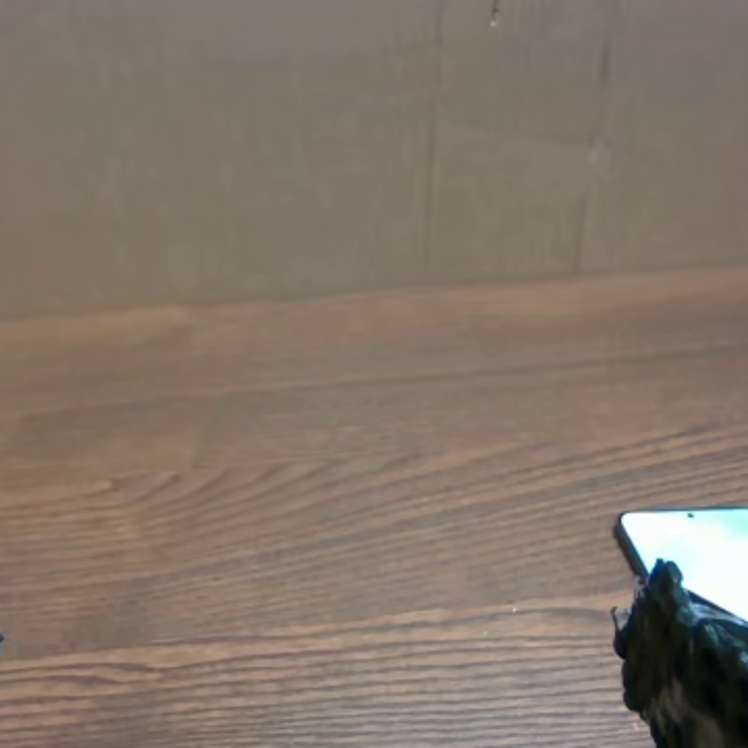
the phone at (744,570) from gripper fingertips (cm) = 29.3
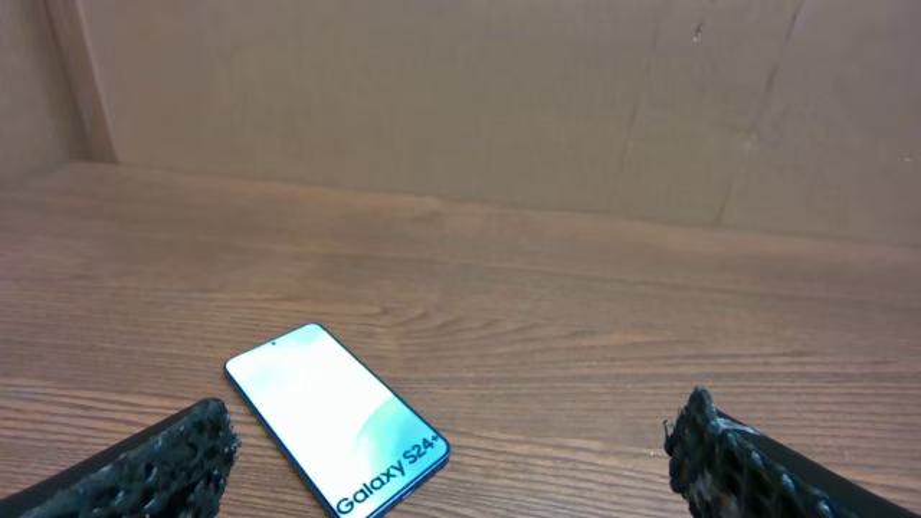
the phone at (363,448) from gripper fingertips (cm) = 19.9
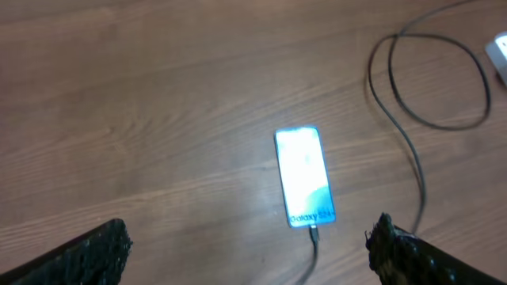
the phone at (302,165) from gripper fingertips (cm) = 33.5
